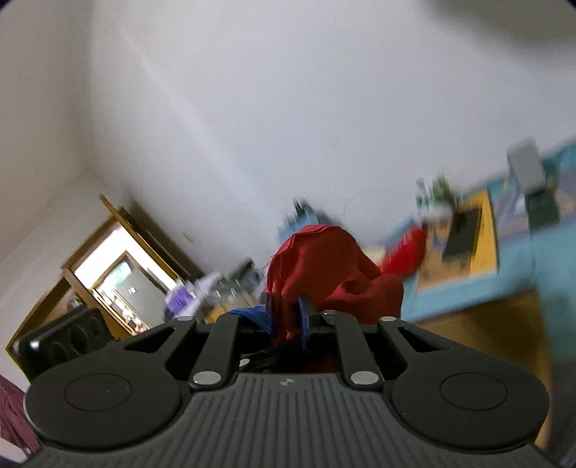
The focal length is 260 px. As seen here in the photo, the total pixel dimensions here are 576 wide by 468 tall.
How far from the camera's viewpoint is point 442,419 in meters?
0.04

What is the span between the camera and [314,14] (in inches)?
17.08

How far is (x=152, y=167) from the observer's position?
4.280 feet

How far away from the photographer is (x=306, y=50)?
0.51 metres

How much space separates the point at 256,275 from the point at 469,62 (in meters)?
0.94

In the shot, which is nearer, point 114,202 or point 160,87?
point 160,87

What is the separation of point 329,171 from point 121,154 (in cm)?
143.4

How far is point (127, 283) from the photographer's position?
3289 mm

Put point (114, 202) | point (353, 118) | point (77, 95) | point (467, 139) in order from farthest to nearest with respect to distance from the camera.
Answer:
1. point (114, 202)
2. point (77, 95)
3. point (353, 118)
4. point (467, 139)

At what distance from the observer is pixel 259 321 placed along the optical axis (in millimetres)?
100

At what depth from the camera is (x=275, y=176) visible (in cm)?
86.6

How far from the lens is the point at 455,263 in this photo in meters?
0.44

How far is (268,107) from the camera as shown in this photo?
68.8 cm

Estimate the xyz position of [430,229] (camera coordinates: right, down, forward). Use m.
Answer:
(0.343, -0.010, 0.590)

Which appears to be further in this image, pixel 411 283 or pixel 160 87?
pixel 160 87

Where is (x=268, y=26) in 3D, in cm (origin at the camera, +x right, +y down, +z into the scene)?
(-5.1, -49.9, 50.3)

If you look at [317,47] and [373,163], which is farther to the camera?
[373,163]

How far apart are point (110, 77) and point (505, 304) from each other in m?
1.60

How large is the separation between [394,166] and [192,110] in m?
0.70

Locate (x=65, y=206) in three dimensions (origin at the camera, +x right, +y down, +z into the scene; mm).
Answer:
(-2134, -257, 1889)

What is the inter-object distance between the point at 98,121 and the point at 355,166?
1.70m

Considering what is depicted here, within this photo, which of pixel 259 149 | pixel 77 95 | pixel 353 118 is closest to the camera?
pixel 353 118

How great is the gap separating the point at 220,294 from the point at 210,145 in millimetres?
542
